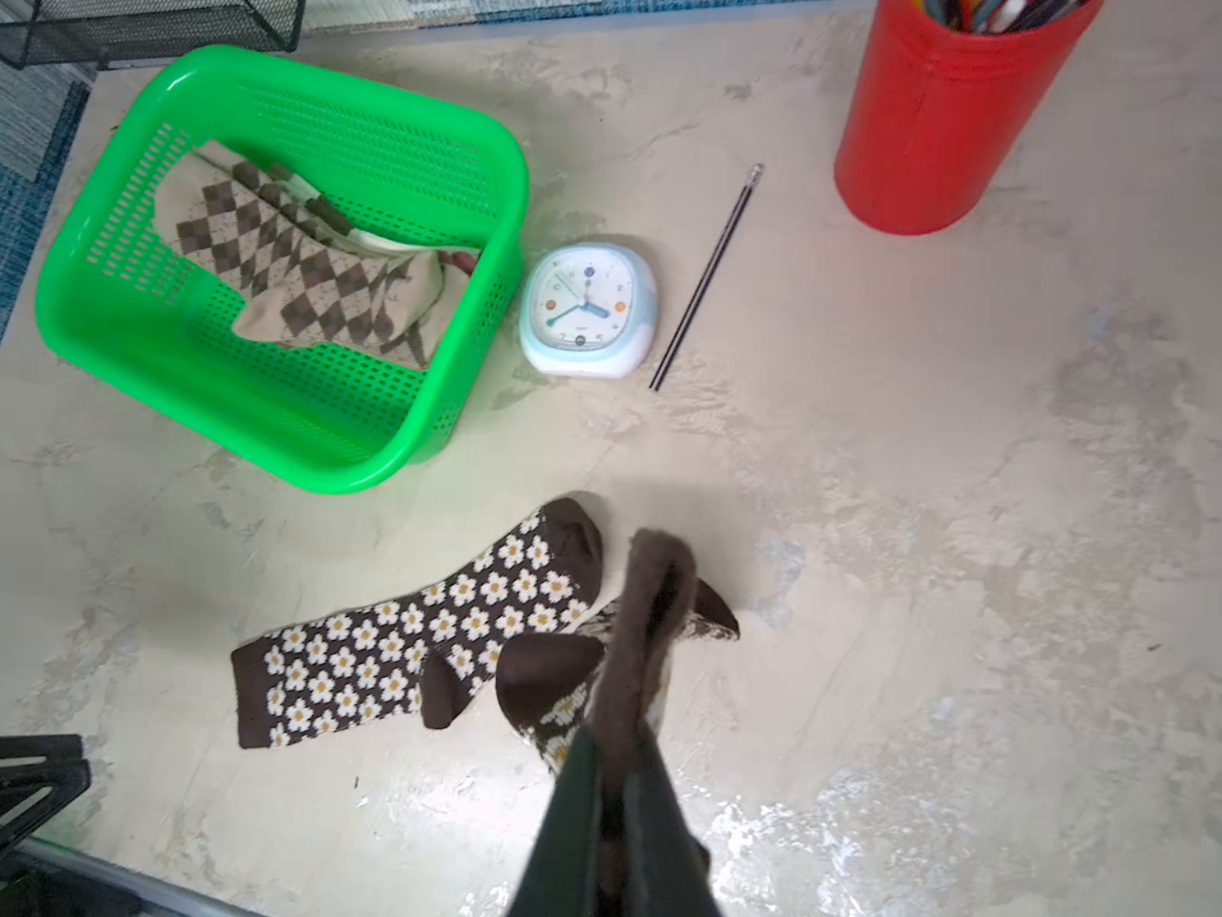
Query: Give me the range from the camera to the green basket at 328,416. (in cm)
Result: 46.9 cm
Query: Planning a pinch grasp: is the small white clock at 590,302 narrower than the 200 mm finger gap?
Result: yes
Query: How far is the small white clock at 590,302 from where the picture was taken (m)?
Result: 0.418 m
